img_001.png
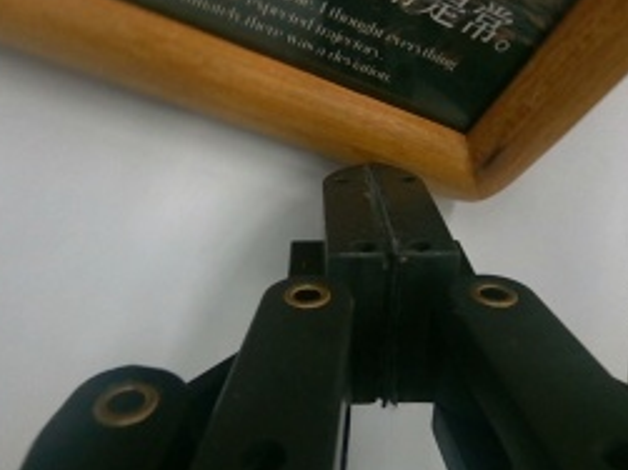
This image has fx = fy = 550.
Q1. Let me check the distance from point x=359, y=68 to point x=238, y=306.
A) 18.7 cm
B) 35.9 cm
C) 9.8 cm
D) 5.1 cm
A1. D

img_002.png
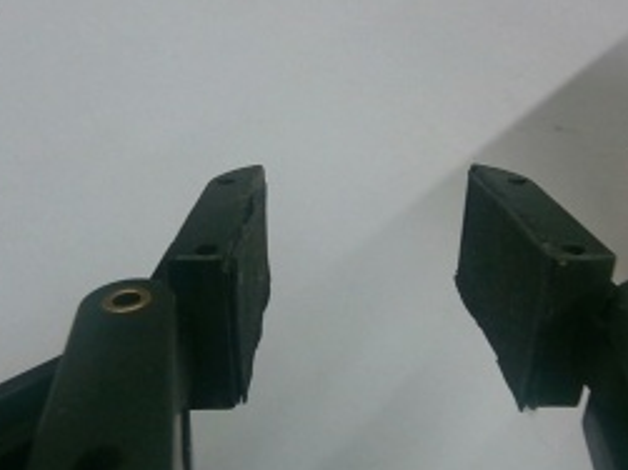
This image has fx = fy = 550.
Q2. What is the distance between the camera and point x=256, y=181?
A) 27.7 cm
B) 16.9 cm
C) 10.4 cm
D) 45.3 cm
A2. C

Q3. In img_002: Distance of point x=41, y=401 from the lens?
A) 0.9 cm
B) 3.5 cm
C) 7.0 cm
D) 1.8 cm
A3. C

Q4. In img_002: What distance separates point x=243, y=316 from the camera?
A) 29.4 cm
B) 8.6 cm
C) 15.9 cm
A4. B

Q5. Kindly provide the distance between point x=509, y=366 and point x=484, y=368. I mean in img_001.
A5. 0.3 cm

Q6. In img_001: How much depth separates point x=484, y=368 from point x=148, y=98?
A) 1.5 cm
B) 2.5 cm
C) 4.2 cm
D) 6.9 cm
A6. C

